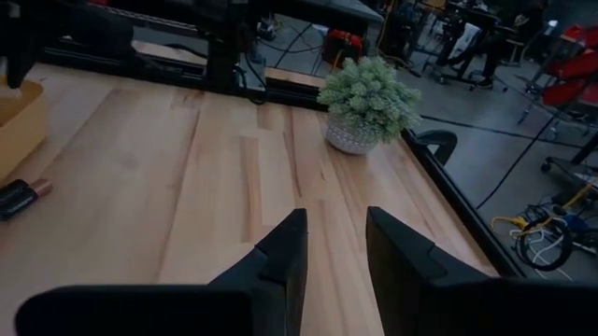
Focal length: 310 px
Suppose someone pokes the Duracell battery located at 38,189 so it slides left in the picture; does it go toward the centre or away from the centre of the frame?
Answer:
Away from the centre.
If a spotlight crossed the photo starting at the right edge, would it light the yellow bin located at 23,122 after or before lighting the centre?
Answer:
After.
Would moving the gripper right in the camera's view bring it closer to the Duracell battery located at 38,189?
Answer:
No.
